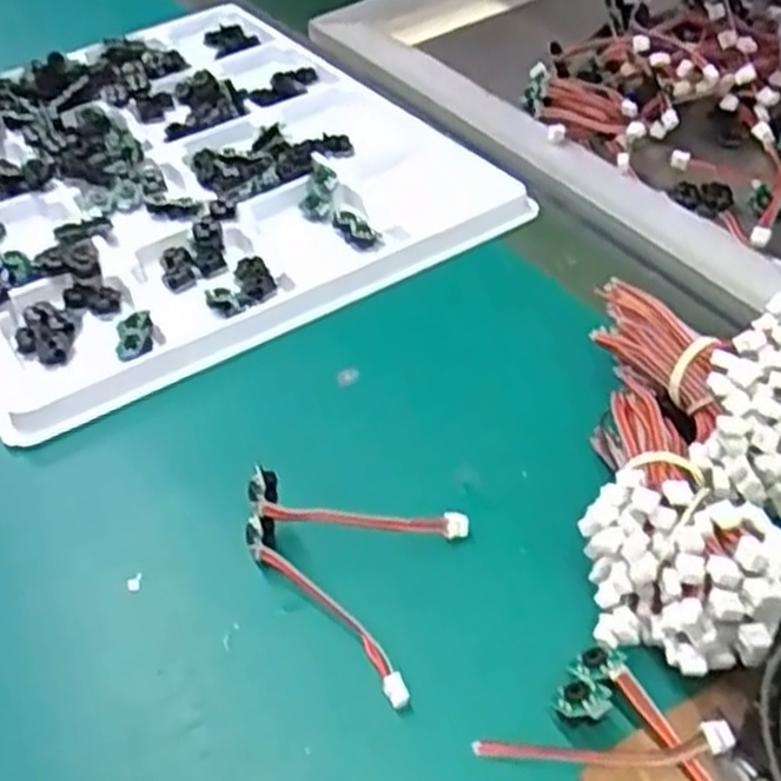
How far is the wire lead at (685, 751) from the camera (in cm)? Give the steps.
Edges: (477, 756), (733, 733)
Actual span ≈ 7.5 cm
Apparent span = √((733 - 477)² + (756 - 733)²) = 257 px
Focal length ≈ 930 px
Depth = focal length · actual span / apparent span = 930 · 7.5 / 257 = 27.1 cm
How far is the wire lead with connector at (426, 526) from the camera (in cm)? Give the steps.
Edges: (247, 488), (466, 538)
Actual span ≈ 8.1 cm
Apparent span = √((466 - 247)² + (538 - 488)²) = 225 px
Depth = focal length · actual span / apparent span = 930 · 8.1 / 225 = 33.5 cm
